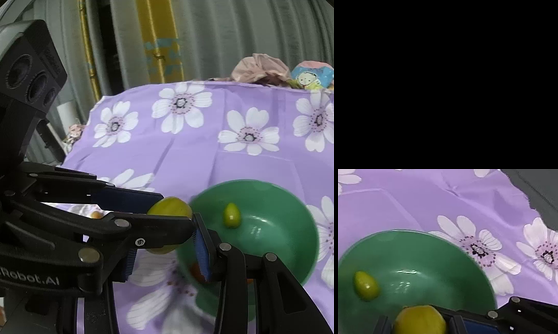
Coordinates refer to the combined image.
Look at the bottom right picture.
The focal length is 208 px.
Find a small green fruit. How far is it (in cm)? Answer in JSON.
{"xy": [365, 285], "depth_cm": 27.6}
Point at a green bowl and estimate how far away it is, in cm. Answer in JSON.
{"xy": [422, 252], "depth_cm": 32.1}
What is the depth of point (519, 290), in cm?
42.2
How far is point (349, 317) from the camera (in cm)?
25.0
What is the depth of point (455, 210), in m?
0.568
